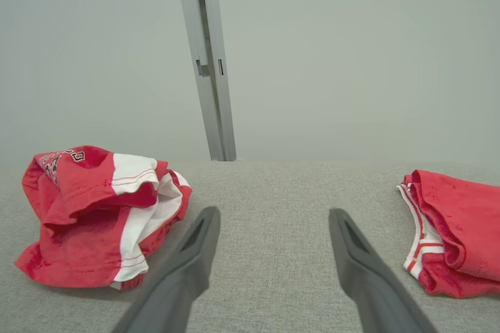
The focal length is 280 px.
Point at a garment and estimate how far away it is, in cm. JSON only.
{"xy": [106, 197], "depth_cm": 21.0}
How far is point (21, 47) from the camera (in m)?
0.683
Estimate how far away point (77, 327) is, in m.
0.212
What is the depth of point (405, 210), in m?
0.318
